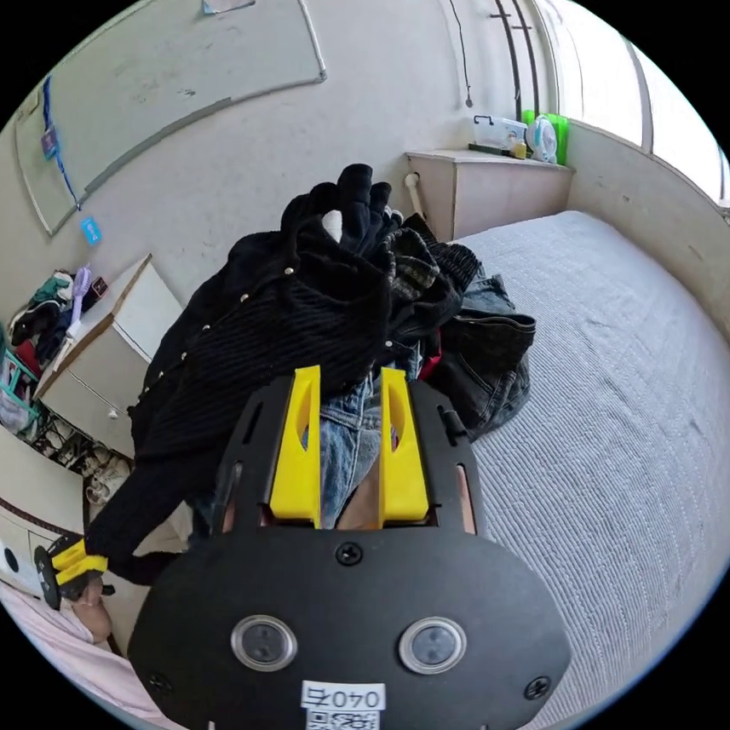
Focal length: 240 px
Judging by eye, the point at (226, 288) is 320 millimeters from the camera.
The point at (298, 300) sits 263 millimeters from the camera.
From the viewpoint of this photo, the point at (179, 233) is 885 millimeters away.
